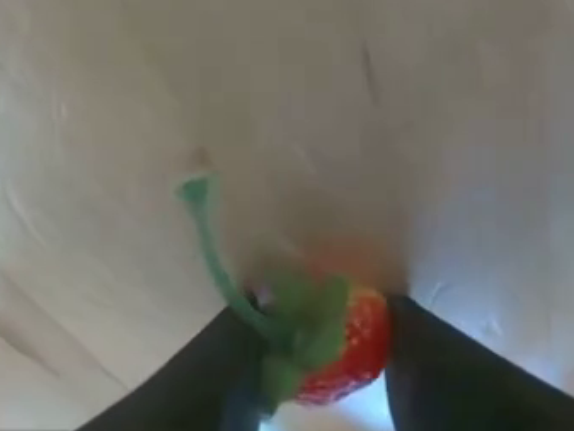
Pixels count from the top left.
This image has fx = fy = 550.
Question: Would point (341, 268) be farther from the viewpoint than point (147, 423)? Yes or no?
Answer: Yes.

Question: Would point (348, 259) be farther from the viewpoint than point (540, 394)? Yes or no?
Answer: Yes.

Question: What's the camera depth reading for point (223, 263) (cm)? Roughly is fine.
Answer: About 9 centimetres.

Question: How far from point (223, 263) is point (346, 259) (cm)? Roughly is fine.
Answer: Around 2 centimetres, point to point.

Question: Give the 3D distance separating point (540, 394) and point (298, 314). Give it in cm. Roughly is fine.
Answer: About 4 centimetres apart.

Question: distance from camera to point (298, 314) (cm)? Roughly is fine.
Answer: It's 9 centimetres away.

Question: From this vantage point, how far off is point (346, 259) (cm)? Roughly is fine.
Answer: Its depth is about 9 centimetres.

